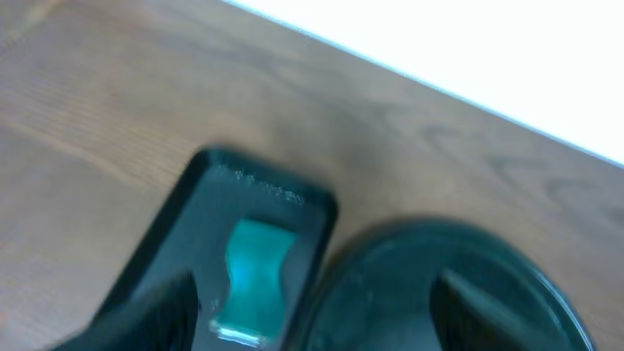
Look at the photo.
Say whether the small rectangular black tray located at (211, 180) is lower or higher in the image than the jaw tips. higher
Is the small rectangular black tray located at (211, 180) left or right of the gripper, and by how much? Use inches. left 5.2 in
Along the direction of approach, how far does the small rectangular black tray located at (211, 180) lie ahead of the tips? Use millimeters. 291 mm
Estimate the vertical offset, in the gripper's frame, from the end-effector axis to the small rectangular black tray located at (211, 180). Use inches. down 4.4 in
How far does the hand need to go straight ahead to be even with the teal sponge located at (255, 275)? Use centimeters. 18.9 cm
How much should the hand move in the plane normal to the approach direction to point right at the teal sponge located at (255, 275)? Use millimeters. left 62 mm, then down 175 mm
